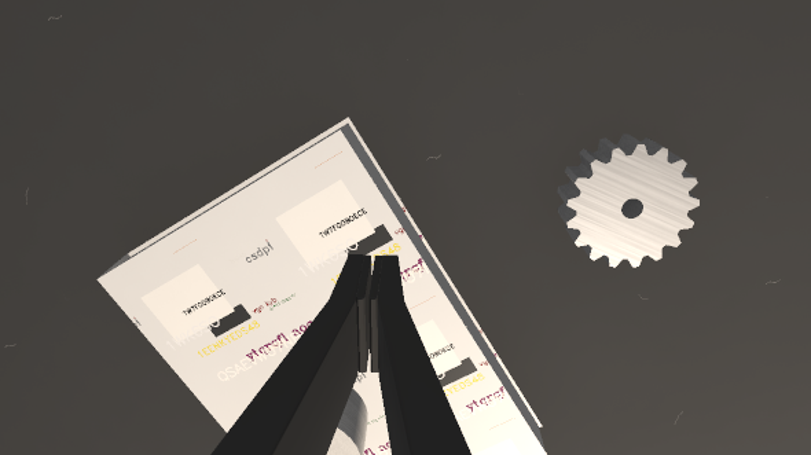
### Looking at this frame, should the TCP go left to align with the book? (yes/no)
yes

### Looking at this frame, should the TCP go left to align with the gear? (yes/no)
no

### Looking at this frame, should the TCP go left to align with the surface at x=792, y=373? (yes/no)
no

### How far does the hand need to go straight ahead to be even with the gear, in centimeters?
9.3 cm

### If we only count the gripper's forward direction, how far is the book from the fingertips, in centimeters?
8.6 cm

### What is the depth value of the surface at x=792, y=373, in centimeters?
30.0 cm

